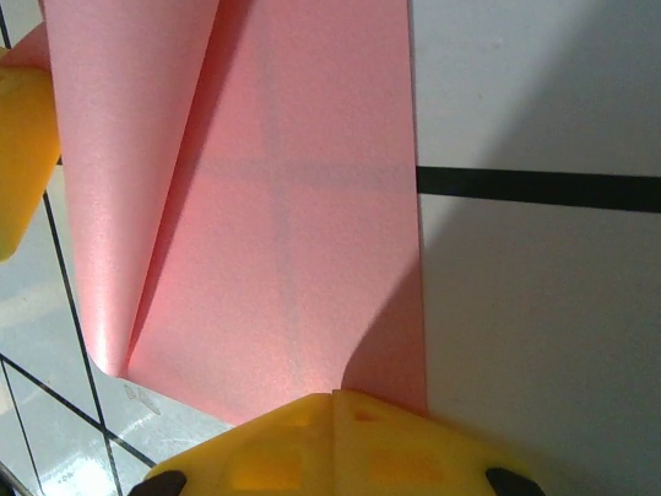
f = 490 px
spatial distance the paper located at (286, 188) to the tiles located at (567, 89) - 46 mm
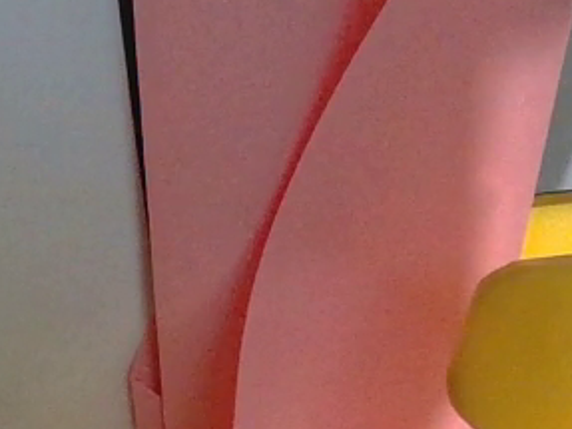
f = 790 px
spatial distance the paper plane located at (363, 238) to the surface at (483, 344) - 33 mm
